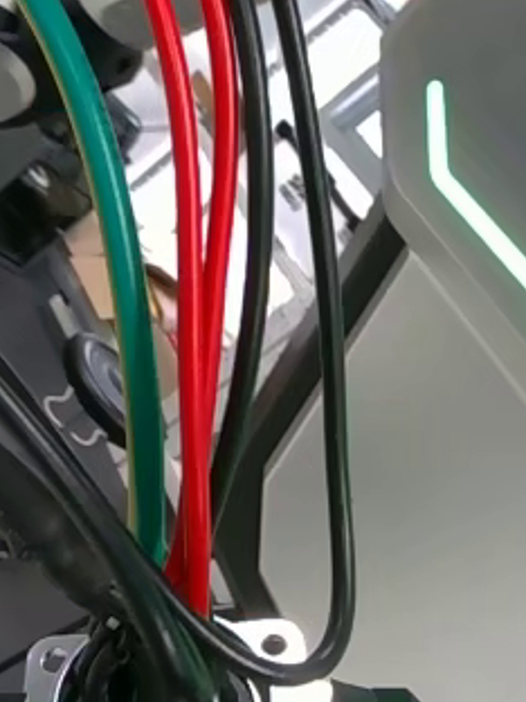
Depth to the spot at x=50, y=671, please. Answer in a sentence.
The spot at x=50, y=671 has a depth from the camera of 11 cm.
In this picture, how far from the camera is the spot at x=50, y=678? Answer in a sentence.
The spot at x=50, y=678 is at a depth of 10 cm.
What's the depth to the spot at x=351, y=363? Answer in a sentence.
Seen from the camera, the spot at x=351, y=363 lies at a depth of 22 cm.
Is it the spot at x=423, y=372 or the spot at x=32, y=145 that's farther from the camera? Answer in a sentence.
Of the spot at x=423, y=372 and the spot at x=32, y=145, the one sitting further away is the spot at x=32, y=145.
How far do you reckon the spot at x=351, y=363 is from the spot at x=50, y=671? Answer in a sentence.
The actual distance between the spot at x=351, y=363 and the spot at x=50, y=671 is close to 13 cm.
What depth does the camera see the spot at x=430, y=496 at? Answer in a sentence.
From the viewpoint of this photo, the spot at x=430, y=496 is 20 cm away.
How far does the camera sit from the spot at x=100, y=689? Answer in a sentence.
From the viewpoint of this photo, the spot at x=100, y=689 is 10 cm away.
